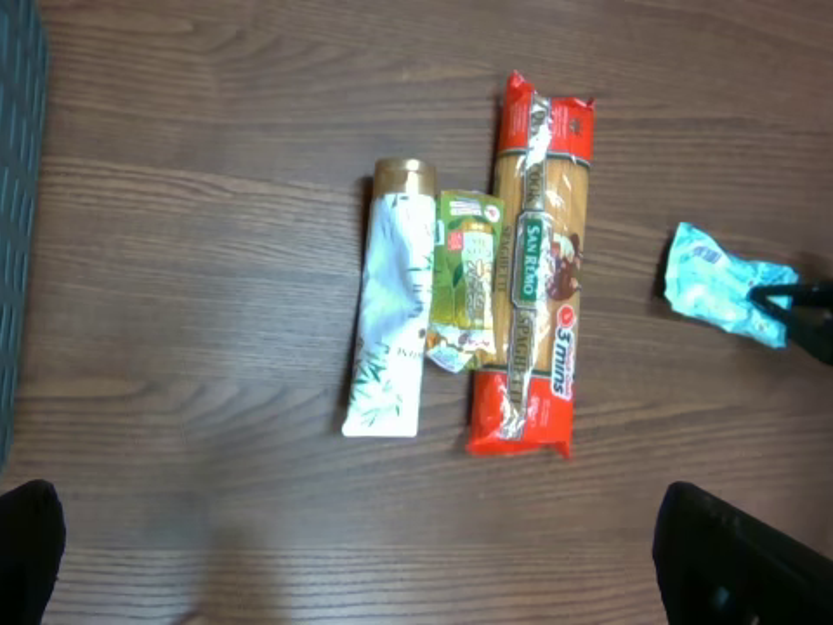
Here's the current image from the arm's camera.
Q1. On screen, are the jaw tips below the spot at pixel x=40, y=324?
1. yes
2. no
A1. 1.

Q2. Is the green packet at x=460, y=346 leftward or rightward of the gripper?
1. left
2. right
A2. 2.

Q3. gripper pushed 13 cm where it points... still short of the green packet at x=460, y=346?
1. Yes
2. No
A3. 1.

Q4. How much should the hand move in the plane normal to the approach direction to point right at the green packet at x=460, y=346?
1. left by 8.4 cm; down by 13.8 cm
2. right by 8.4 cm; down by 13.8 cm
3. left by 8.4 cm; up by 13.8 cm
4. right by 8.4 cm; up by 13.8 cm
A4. 2.

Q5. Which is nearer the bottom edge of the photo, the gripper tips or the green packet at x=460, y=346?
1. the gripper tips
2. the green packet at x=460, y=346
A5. 1.

